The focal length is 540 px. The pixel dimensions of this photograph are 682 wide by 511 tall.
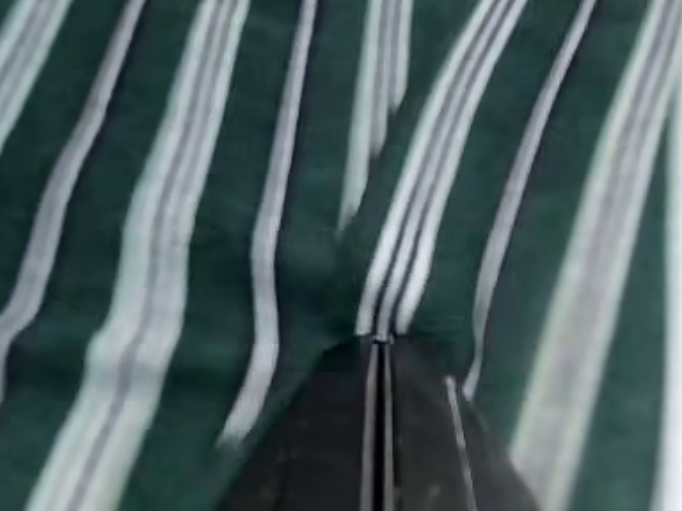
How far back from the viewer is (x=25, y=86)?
126mm

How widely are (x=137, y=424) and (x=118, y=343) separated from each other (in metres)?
0.01

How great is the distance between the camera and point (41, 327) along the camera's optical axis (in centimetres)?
10.4

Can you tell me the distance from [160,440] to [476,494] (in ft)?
0.20

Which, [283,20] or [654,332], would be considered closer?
[654,332]

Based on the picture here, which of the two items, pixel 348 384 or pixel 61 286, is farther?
pixel 61 286

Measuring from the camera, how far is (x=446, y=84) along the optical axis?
0.389 feet

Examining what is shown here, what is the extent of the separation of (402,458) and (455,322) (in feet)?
0.13

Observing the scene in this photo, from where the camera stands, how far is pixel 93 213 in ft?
0.36

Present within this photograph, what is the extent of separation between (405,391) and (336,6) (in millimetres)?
99

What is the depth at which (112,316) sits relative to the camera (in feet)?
0.33

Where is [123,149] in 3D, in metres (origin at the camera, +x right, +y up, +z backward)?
(-0.045, 0.022, -0.116)

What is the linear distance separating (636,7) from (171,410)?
13.5 centimetres

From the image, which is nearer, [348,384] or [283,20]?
[348,384]

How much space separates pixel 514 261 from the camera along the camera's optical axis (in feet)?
0.33

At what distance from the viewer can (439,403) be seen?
0.07 metres

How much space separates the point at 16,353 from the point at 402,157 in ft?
0.27

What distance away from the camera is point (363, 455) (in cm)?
6.3

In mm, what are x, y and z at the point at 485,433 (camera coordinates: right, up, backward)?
(19, -23, -67)

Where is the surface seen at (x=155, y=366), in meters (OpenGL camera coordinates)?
(-0.034, -0.020, -0.098)

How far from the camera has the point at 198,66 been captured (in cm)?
12.5
